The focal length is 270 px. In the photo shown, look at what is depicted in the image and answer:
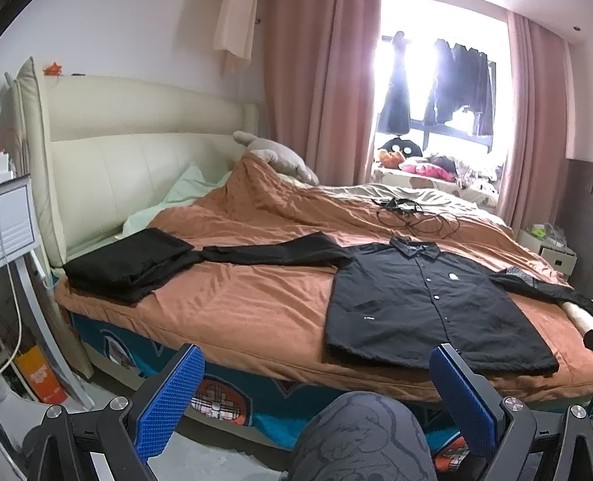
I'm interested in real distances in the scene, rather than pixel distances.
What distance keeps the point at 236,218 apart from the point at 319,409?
88.1 centimetres

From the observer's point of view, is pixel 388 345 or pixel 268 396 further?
pixel 268 396

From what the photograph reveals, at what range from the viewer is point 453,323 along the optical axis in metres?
0.469

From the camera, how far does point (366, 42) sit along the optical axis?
1557 mm

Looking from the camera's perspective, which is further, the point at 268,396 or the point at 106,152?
the point at 106,152

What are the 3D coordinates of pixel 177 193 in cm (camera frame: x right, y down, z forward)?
(-54.8, -22.4, 115.5)

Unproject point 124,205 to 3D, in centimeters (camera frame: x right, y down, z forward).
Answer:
(-66.1, -14.9, 88.9)

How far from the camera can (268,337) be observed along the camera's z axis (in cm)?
43.3

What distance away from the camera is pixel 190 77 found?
1344 millimetres

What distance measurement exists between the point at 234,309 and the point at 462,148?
2840mm

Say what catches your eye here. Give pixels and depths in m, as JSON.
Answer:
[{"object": "folded black garment", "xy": [127, 264], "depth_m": 0.519}, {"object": "cream headboard", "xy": [136, 158], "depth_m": 0.945}]

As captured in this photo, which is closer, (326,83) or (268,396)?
(268,396)

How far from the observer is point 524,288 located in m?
0.604

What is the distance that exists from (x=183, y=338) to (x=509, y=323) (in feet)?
2.280

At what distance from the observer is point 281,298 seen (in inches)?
21.83

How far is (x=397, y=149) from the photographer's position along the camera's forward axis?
2.342 metres

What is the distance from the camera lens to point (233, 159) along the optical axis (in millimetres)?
1669

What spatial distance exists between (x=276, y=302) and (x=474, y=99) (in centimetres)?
238.4
